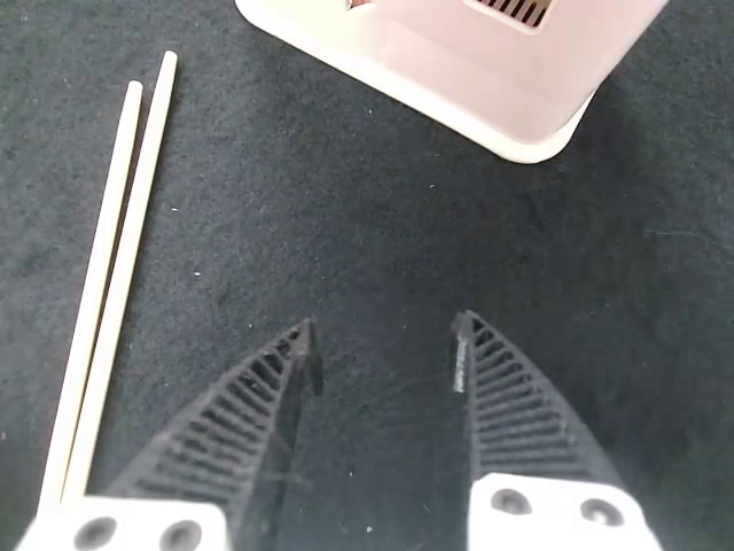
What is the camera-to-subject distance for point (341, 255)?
17.9cm

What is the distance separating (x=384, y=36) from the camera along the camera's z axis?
178 millimetres

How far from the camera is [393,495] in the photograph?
0.16 m

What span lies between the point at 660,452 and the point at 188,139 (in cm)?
18.9

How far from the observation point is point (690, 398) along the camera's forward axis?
0.554 ft

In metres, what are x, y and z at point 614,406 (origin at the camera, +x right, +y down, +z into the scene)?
(0.081, 0.044, 0.168)

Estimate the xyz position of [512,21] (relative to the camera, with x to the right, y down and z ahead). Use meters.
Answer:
(0.040, -0.065, 0.138)

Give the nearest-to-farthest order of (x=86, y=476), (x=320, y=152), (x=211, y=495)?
1. (x=211, y=495)
2. (x=86, y=476)
3. (x=320, y=152)

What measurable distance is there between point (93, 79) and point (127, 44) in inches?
0.74

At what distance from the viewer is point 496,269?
17.9 cm

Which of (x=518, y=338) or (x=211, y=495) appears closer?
(x=211, y=495)

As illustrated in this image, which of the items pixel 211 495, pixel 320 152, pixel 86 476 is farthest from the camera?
pixel 320 152

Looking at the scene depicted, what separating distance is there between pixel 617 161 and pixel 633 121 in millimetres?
19

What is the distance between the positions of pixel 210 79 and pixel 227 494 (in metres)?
0.16

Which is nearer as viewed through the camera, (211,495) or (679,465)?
(211,495)

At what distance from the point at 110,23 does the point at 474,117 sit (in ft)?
0.47

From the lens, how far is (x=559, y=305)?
0.18m

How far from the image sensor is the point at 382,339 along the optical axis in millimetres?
171

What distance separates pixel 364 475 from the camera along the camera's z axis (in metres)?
0.16

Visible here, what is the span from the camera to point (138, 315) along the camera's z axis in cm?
17.2

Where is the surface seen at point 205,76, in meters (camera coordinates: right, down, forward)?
(-0.058, -0.072, 0.195)

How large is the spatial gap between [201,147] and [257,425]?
12.3cm

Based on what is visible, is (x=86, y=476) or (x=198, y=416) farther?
(x=86, y=476)
